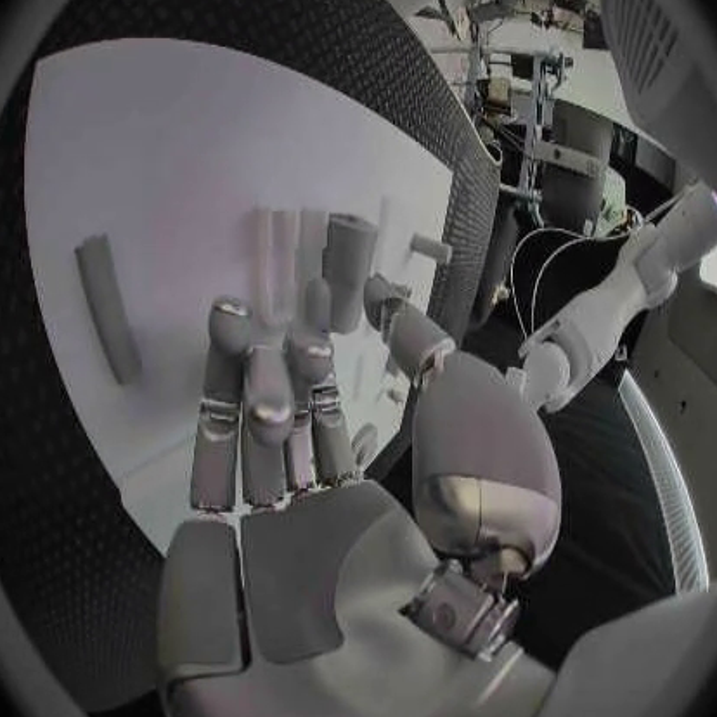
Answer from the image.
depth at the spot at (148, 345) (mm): 86
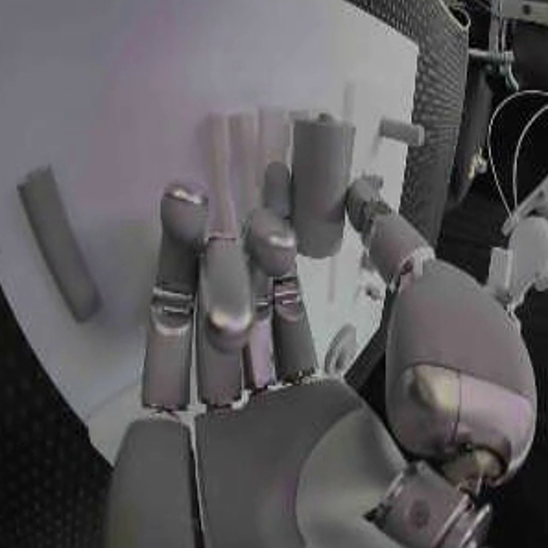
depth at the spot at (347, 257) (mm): 248
